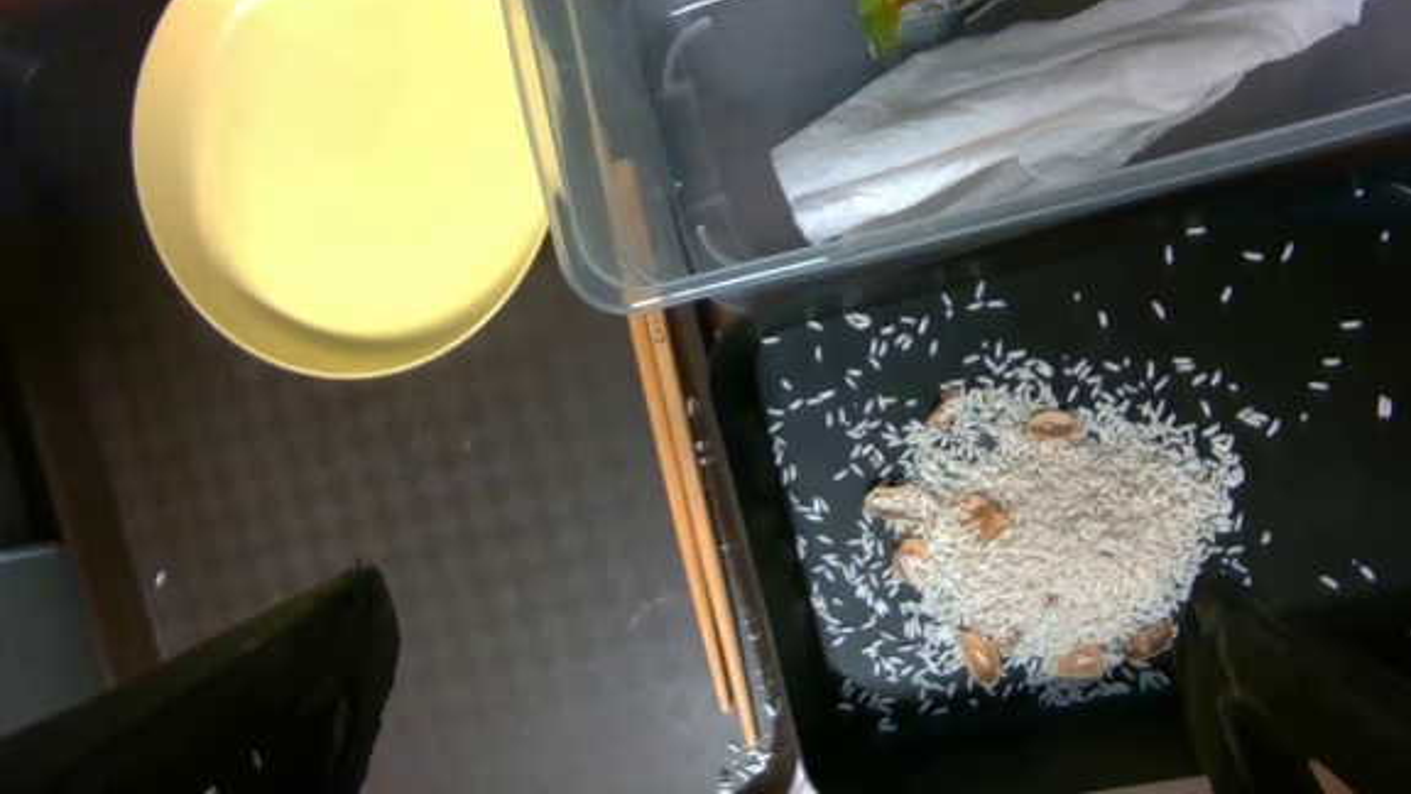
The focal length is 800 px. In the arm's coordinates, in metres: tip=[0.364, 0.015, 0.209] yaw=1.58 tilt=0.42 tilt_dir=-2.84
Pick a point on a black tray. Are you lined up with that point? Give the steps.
Black tray: pixel (1358, 491)
Going straight down, the gripper lands at: (851, 425)
Error right in the picture ≈ 0.183 m
Error up in the picture ≈ -0.020 m
Picture right, in the arm's axes = (cos(yaw), sin(yaw)) = (cos(1.58), sin(1.58)) = (-0.009, 1.000)
Picture up, in the arm's axes = (-sin(yaw), cos(yaw)) = (-1.000, -0.009)
Move = error right × picture right + error up × picture up = 0.183 × (-0.009, 1.000) + (-0.020) × (-1.000, -0.009) = (0.018, 0.183) m
New position = tip + move = (0.364, 0.015) + (0.018, 0.183) = (0.382, 0.198) m
Distance to move = √(0.018² + 0.183²) = 0.184 m
Lined up (within 0.02 m)? 0.184 ≥ 0.02, so no
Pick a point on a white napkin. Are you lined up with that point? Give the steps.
White napkin: pixel (1015, 111)
Going straight down, the gripper lands at: (851, 425)
Error right in the picture ≈ 0.055 m
Error up in the picture ≈ 0.111 m
Picture right, in the arm's axes = (cos(yaw), sin(yaw)) = (cos(1.58), sin(1.58)) = (-0.009, 1.000)
Picture up, in the arm's axes = (-sin(yaw), cos(yaw)) = (-1.000, -0.009)
Move = error right × picture right + error up × picture up = 0.055 × (-0.009, 1.000) + 0.111 × (-1.000, -0.009) = (-0.111, 0.054) m
New position = tip + move = (0.364, 0.015) + (-0.111, 0.054) = (0.253, 0.069) m
Distance to move = √((-0.111)² + 0.054²) = 0.123 m
Lined up (within 0.02 m)? 0.123 ≥ 0.02, so no
